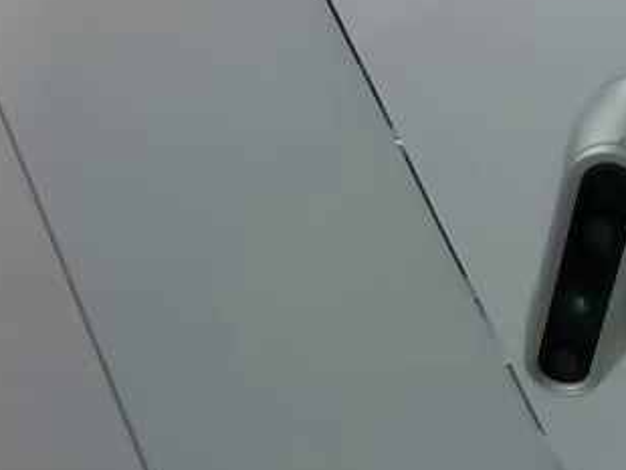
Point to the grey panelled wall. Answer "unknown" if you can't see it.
(138, 249)
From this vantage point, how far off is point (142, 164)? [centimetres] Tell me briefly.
I'd say 72.7 cm.
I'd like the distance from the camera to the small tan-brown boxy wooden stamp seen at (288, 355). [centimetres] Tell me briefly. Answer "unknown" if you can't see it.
unknown
